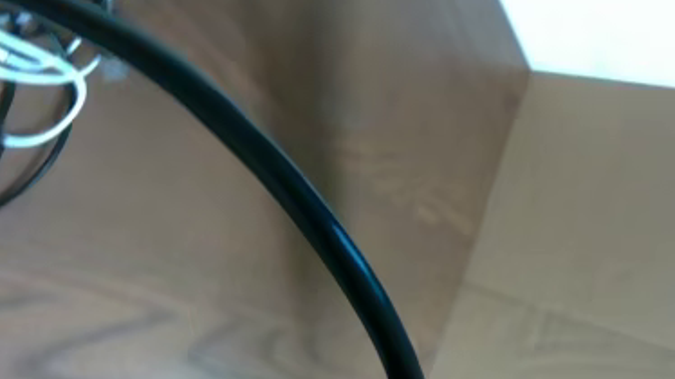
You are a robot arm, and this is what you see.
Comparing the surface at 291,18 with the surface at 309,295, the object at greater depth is the surface at 309,295.
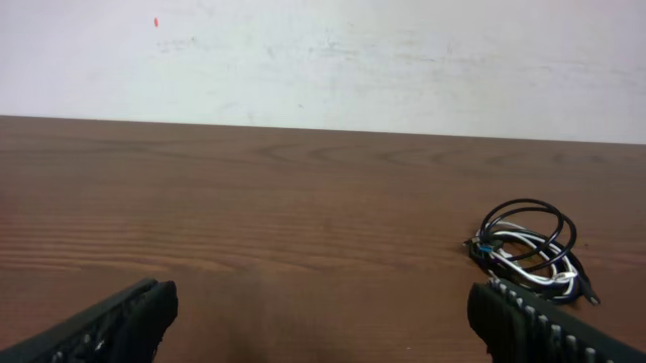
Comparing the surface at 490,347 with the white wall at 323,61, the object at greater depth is the white wall at 323,61.
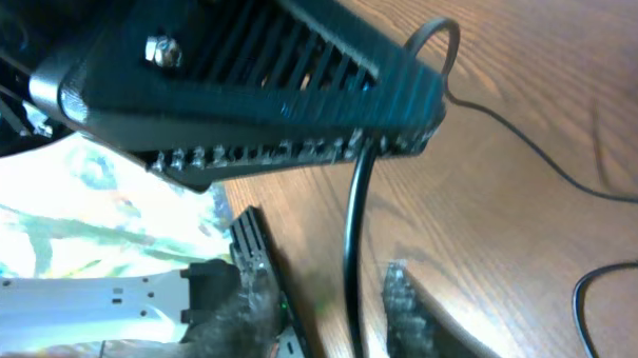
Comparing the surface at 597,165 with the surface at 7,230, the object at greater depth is the surface at 7,230.
